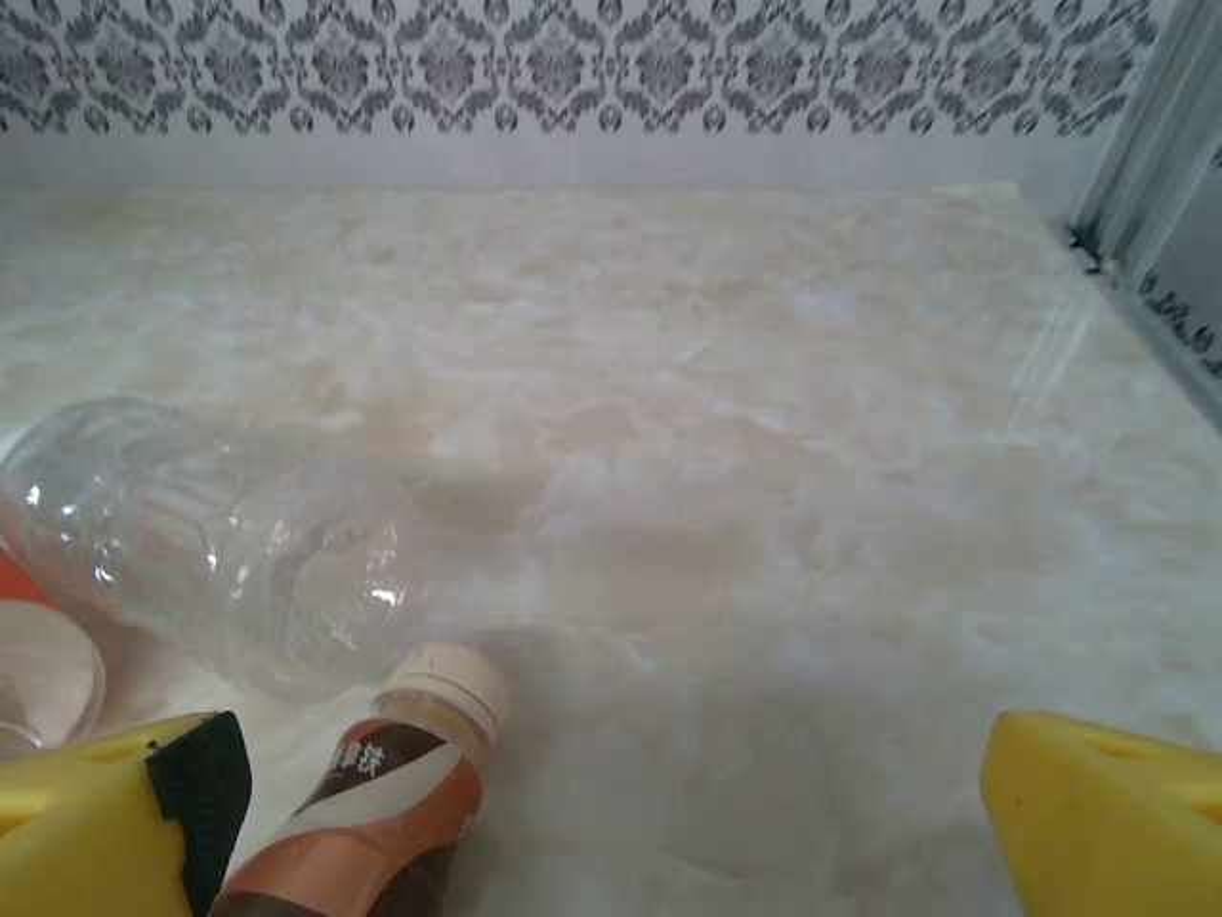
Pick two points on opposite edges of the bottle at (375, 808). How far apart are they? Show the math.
True size ≈ 3.5 cm
Edge pixels: (327, 770), (448, 866)
Apparent size = √((448 - 327)² + (866 - 770)²) = 154 px
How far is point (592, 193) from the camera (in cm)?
45.0
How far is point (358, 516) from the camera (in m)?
0.207
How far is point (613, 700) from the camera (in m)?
0.220
